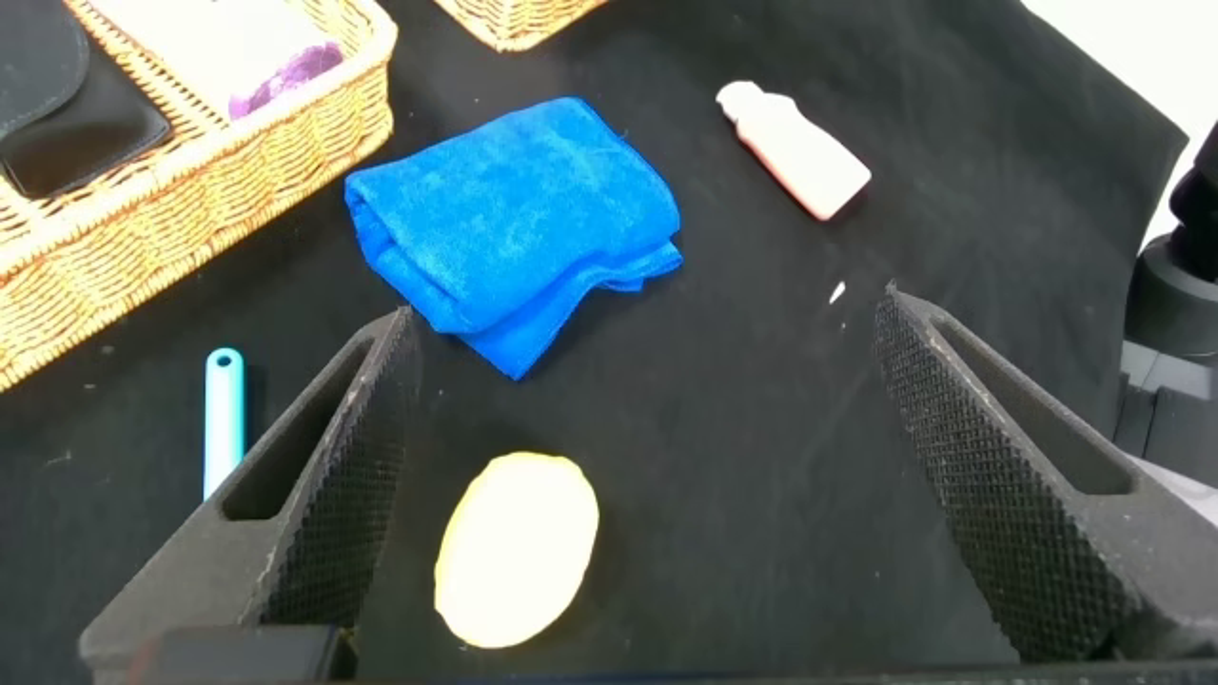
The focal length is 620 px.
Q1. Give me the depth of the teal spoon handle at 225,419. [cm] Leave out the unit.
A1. 26

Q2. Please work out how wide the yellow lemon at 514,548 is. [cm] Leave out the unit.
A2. 6

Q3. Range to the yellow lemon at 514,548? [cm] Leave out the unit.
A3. 24

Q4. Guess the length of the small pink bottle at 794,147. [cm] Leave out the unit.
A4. 11

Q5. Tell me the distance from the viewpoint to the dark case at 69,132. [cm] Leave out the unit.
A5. 27

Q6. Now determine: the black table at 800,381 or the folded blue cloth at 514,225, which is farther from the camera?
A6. black table

